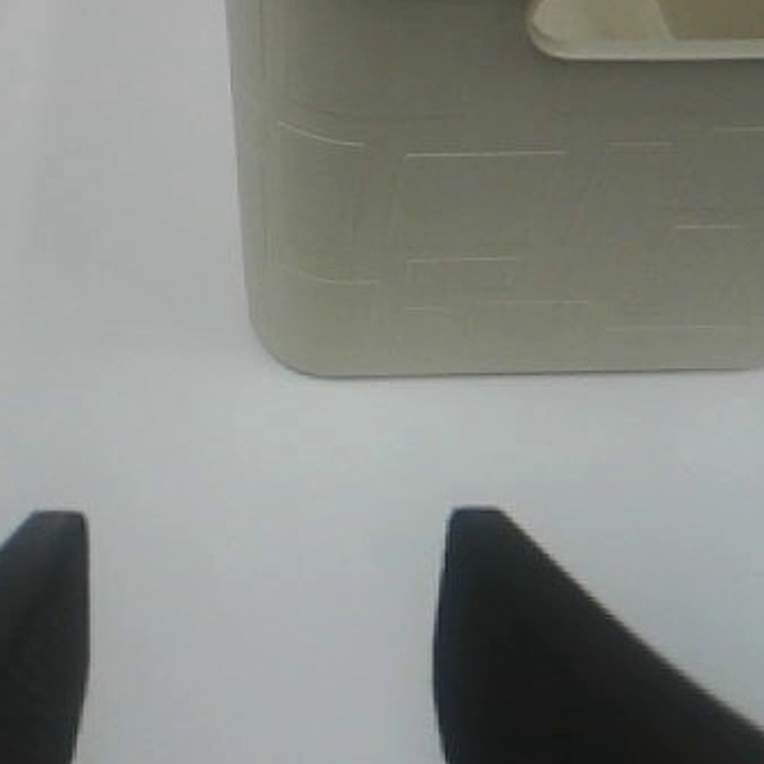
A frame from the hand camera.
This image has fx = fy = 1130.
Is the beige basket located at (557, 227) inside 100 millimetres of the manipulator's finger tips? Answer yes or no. no
